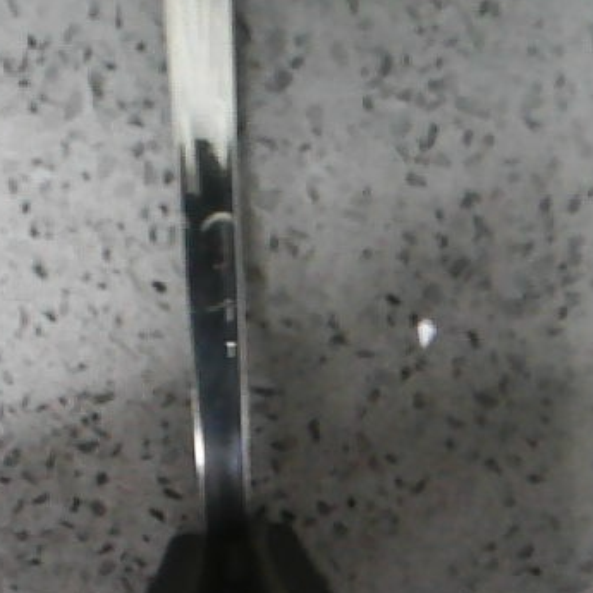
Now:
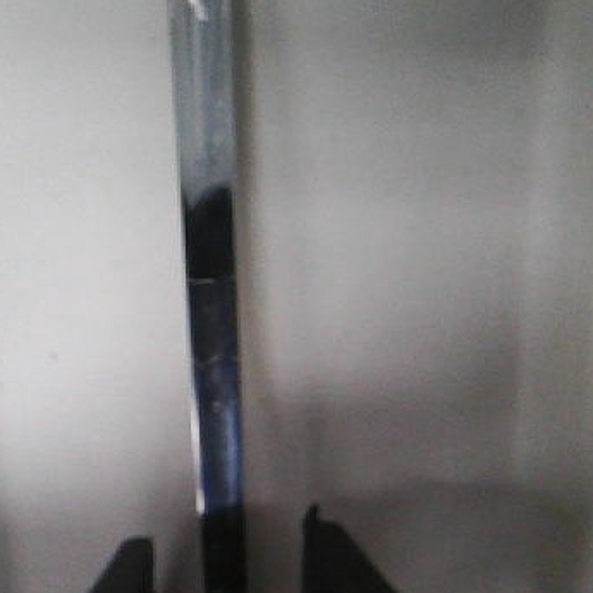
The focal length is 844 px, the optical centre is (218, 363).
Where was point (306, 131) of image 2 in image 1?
out of view
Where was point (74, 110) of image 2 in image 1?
out of view
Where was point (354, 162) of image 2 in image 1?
out of view
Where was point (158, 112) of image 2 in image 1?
out of view
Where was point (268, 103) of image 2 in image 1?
out of view
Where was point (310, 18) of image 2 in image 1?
out of view
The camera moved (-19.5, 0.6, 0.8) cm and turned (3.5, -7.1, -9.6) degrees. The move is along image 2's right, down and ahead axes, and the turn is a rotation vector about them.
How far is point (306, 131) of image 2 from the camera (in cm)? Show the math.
Same point in image 1: out of view, so can't triangulate
Estimated depth ≈ 12.0 cm
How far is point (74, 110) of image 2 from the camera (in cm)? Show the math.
Same point in image 1: out of view, so can't triangulate
Estimated depth ≈ 12.2 cm
